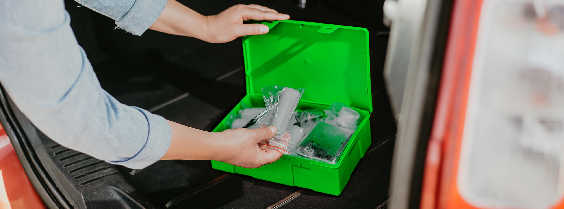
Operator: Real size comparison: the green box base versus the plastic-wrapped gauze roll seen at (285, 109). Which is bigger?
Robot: green box base
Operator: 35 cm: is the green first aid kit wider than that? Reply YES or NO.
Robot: NO
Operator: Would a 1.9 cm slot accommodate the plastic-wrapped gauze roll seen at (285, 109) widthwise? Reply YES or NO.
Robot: NO
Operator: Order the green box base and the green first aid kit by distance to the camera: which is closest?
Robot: green box base
